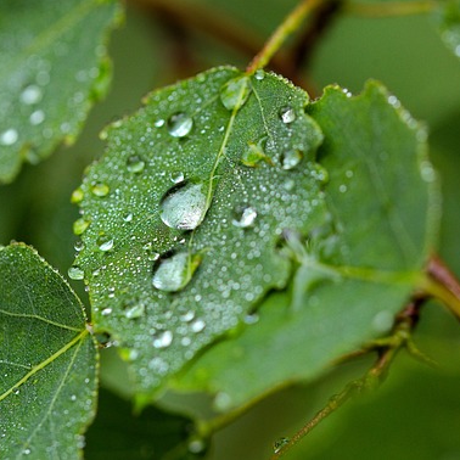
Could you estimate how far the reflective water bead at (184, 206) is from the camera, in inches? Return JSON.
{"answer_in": 6.0}
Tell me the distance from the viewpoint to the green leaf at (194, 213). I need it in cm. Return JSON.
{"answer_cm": 15.1}
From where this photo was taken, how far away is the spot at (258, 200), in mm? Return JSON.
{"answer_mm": 149}
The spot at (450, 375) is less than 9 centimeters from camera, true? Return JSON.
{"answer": false}
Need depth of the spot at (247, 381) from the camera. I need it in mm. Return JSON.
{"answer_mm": 134}
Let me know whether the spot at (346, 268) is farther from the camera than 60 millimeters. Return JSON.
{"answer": true}
